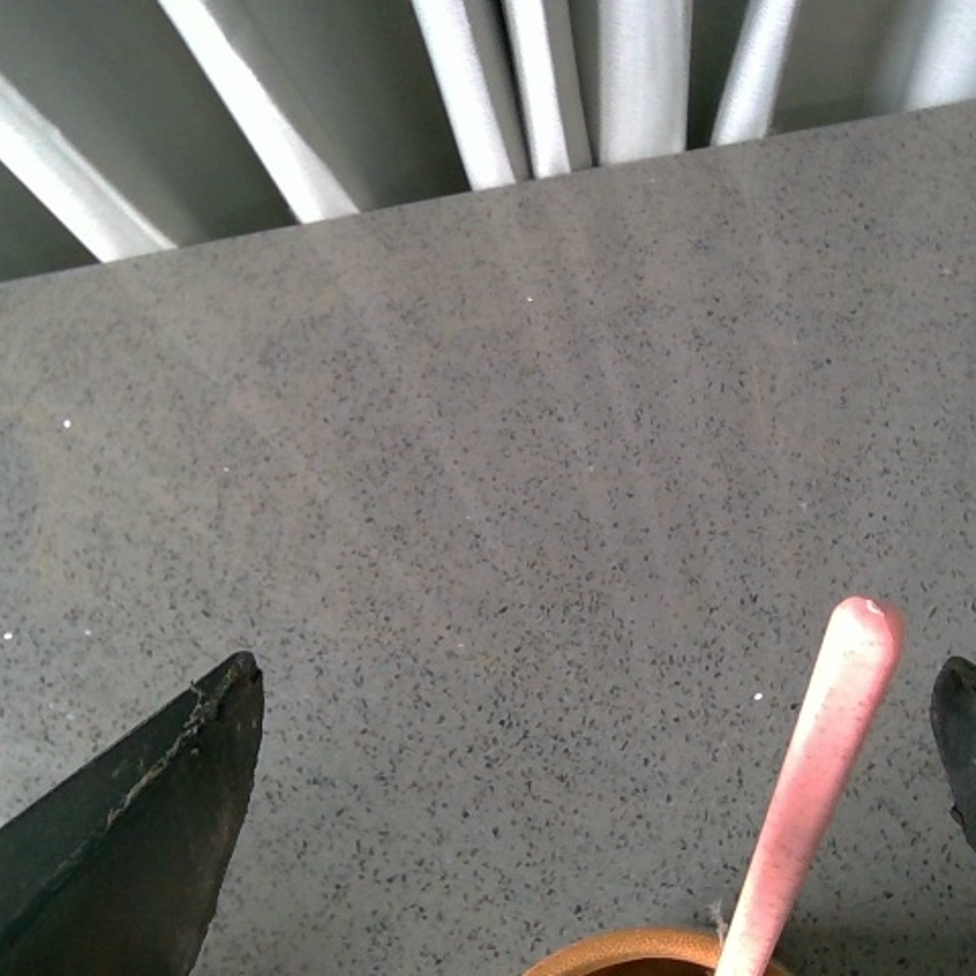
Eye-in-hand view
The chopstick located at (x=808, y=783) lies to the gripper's right.
